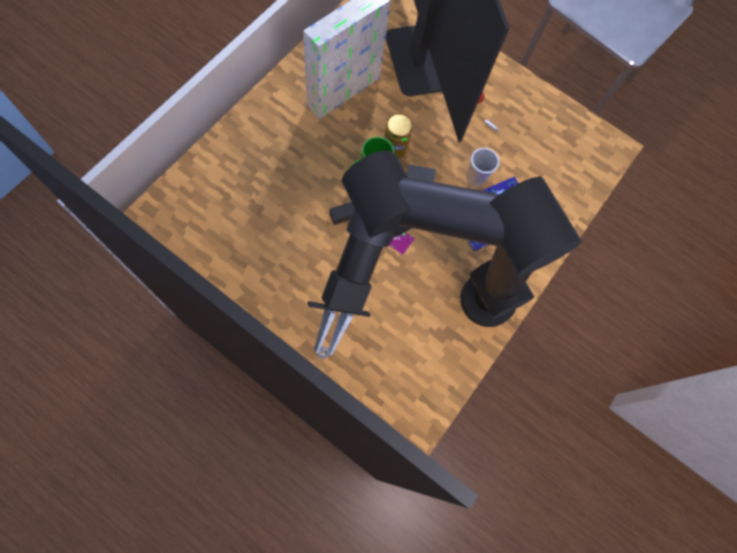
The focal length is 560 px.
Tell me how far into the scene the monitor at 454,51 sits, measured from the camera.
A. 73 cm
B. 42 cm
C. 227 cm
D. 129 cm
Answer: D. 129 cm
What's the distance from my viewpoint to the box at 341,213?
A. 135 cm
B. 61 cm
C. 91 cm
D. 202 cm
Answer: A. 135 cm
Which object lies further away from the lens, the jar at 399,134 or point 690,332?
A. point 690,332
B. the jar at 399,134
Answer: A. point 690,332
